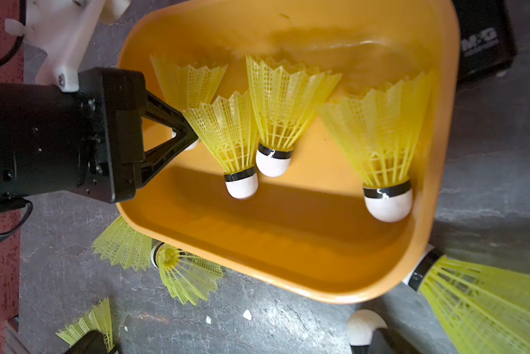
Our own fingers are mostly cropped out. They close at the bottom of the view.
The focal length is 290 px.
Say how far the tool tip is from the yellow-green shuttlecock @ 190,274. Give it in cm.
About 19.0 centimeters from the yellow-green shuttlecock @ 190,274.
